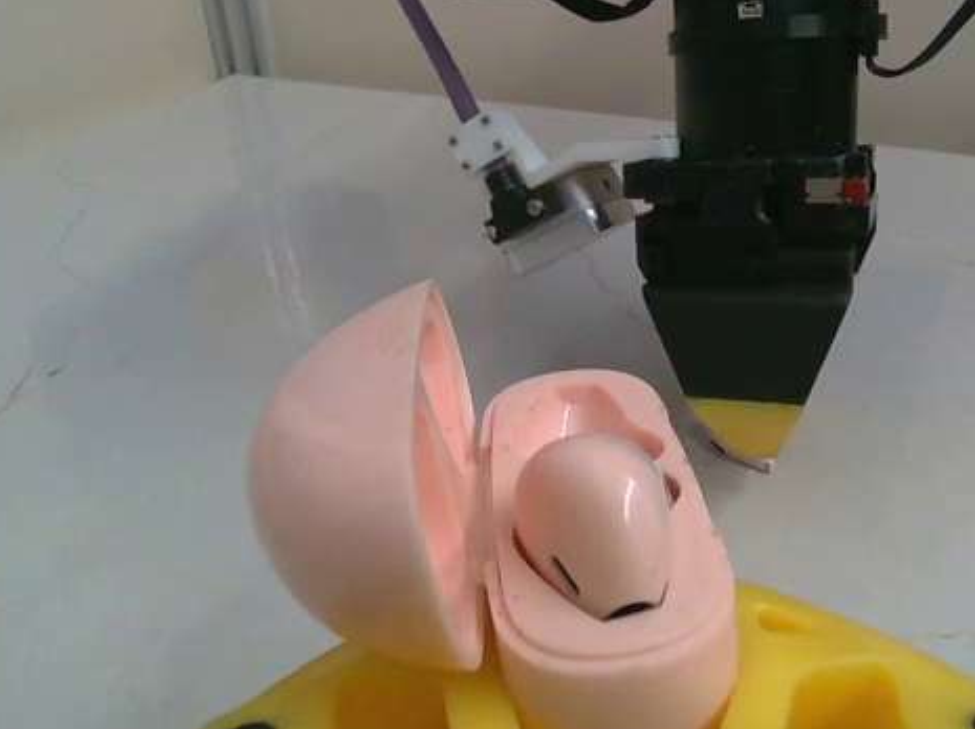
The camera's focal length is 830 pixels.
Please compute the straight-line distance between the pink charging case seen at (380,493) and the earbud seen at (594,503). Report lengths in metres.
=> 0.02 m
